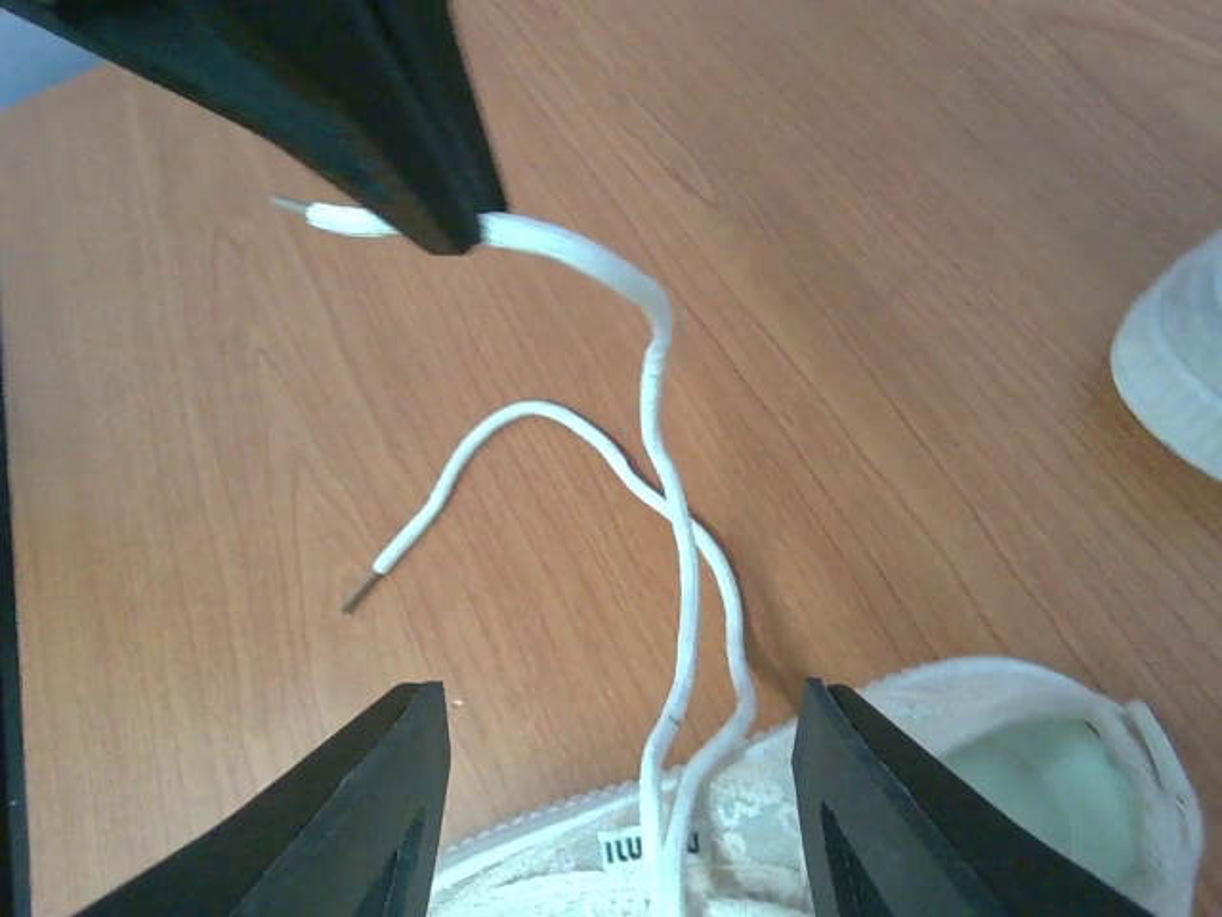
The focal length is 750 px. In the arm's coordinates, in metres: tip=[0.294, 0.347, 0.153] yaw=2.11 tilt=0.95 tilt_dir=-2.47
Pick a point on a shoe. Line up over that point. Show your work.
Shoe: at (1079, 765)
Where the gripper would land: (686, 780)
Offset right in the image ≈ 0.083 m
Offset up in the image ≈ 0.002 m
Image right, in the arm's axes = (cos(yaw), sin(yaw)) = (cos(2.11), sin(2.11)) = (-0.513, 0.858)
Image up, in the arm's axes = (-sin(yaw), cos(yaw)) = (-0.858, -0.513)
Move = offset right × image right + offset up × image up = 0.083 × (-0.513, 0.858) + 0.002 × (-0.858, -0.513) = (-0.044, 0.070) m
Goal = tip + move = (0.294, 0.347) + (-0.044, 0.070) = (0.250, 0.417) m
Length of the move = √((-0.044)² + 0.070²) = 0.083 m
Already lined up (within 0.02 m)? 0.083 ≥ 0.02, so no
